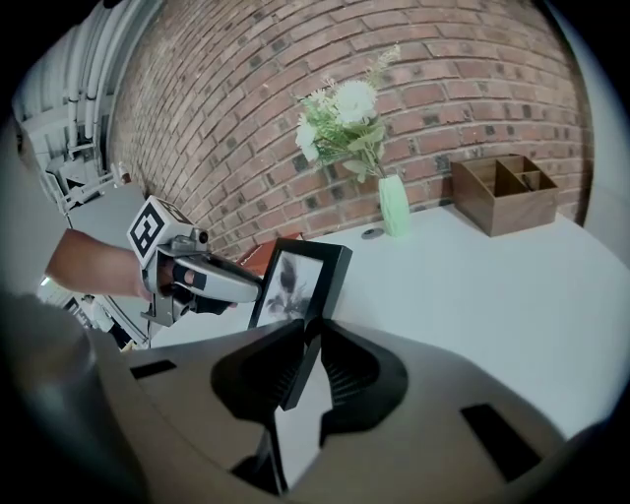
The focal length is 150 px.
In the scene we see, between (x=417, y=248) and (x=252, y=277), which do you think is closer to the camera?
(x=252, y=277)

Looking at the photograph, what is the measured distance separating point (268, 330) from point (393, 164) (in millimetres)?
414

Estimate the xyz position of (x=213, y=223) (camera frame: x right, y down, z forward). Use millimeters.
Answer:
(-475, -121, 607)

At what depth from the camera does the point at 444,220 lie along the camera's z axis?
0.271m

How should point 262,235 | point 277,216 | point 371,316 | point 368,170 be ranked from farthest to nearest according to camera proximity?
point 262,235 > point 277,216 > point 368,170 > point 371,316

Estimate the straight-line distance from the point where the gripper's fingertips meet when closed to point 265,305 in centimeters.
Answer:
6.8

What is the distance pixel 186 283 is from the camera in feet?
0.460

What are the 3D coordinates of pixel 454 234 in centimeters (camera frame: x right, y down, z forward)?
(26.4, -2.9, 22.2)

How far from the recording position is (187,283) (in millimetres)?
140

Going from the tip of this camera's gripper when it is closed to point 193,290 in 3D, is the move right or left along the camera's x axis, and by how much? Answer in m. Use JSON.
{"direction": "left", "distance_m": 0.134}

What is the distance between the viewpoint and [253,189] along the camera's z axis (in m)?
0.459

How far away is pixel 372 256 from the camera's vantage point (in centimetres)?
28.4

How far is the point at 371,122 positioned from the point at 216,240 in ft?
2.534

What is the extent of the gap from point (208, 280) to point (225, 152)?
48.5cm

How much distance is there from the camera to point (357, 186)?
0.371 m

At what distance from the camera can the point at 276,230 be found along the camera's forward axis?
0.526 metres

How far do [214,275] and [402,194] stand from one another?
1.064 feet

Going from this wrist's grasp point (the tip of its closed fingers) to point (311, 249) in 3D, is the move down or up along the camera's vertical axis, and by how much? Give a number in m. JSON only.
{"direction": "up", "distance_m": 0.053}

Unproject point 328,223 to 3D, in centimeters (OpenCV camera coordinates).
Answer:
(4.0, -8.1, 45.6)

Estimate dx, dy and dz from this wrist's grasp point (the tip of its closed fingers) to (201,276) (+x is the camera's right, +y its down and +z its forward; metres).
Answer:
(-0.120, -0.024, 0.034)

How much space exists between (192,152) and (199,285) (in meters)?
0.631

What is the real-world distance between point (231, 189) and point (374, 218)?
0.497 m

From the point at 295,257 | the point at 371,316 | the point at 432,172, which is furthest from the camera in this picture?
the point at 432,172

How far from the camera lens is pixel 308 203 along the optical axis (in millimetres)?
437

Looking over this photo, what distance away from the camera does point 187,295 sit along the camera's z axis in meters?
0.165

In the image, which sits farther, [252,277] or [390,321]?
[252,277]

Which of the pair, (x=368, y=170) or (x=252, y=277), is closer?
(x=252, y=277)
